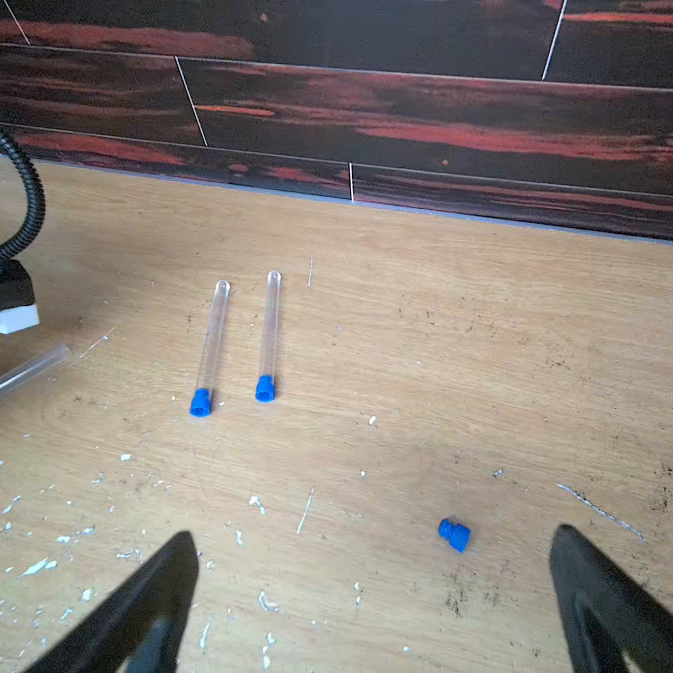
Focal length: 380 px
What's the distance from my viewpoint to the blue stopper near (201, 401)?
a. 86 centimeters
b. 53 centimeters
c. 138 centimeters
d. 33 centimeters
d. 33 centimeters
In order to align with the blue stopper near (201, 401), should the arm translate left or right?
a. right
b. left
b. left
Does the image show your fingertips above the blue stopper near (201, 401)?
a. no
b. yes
a. no
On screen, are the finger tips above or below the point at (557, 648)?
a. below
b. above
b. above
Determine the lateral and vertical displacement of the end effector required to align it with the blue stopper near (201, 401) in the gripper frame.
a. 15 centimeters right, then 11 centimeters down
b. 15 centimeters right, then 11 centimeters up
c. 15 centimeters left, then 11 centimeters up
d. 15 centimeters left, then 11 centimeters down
d. 15 centimeters left, then 11 centimeters down
